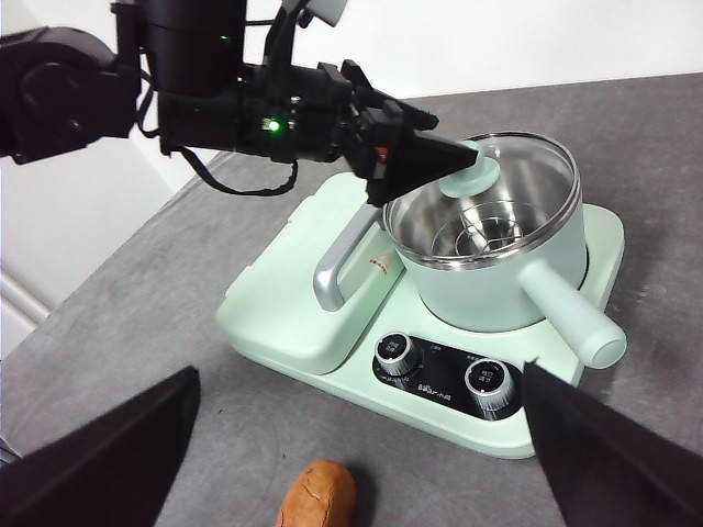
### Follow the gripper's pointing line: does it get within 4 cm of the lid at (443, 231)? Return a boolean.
False

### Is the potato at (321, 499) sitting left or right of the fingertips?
Left

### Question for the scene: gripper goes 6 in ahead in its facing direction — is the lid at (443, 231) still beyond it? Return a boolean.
True

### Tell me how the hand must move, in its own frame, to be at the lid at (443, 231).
7.2 cm to the right / 5.8 cm down / 30.6 cm forward

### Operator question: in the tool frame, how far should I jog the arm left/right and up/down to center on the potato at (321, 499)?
3.1 cm to the left / 23.7 cm down

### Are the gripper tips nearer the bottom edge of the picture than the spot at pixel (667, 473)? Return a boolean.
False

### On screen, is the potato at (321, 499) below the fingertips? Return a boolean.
True

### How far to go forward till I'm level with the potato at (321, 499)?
Approximately 18.7 cm

